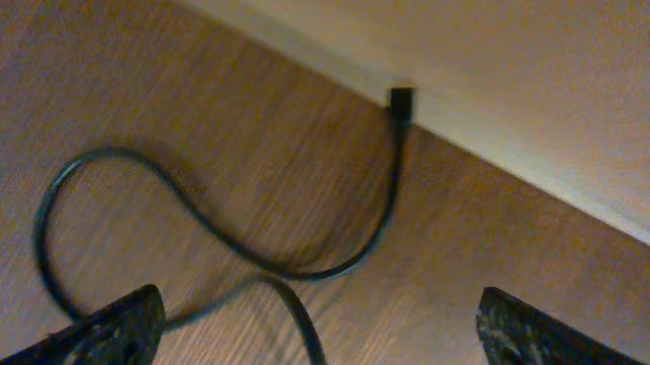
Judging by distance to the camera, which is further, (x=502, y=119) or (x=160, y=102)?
(x=160, y=102)

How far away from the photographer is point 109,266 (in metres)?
0.21

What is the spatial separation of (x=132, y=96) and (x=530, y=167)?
246 mm

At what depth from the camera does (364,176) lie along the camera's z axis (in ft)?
0.63

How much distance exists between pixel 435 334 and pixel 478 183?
0.09 m

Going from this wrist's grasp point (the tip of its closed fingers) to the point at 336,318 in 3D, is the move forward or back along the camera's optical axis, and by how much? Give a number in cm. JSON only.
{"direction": "forward", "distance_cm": 9.1}

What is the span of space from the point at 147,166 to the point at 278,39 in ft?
0.38

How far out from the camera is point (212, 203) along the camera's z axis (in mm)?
202

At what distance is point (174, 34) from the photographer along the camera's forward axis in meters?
0.22

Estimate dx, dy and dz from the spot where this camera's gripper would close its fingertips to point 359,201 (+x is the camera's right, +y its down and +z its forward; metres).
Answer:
(0.022, -0.024, 0.096)

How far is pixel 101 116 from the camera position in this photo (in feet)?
0.71

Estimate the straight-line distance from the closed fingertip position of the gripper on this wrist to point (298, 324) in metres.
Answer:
0.10

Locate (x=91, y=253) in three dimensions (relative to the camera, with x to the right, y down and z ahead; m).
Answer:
(-0.147, 0.046, 0.208)

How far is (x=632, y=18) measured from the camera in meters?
0.17

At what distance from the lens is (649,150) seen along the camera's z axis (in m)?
0.17

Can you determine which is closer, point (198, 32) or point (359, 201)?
point (359, 201)

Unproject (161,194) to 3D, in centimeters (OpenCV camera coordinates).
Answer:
(-10.1, 0.8, 20.6)

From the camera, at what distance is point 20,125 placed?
0.738 ft

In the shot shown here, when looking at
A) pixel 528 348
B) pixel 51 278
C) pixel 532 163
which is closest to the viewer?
pixel 528 348

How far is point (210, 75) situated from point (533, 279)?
0.22 metres

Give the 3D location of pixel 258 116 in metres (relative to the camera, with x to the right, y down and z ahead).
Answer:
(-0.039, -0.041, 0.204)

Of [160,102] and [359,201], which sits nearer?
[359,201]

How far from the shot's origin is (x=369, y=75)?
191 mm

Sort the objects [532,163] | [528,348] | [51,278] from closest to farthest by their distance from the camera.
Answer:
[528,348]
[532,163]
[51,278]

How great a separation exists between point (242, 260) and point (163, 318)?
100 millimetres

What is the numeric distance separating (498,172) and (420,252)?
0.06 meters

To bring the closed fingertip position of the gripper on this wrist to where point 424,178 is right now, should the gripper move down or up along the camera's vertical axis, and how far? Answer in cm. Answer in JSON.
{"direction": "up", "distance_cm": 3.6}
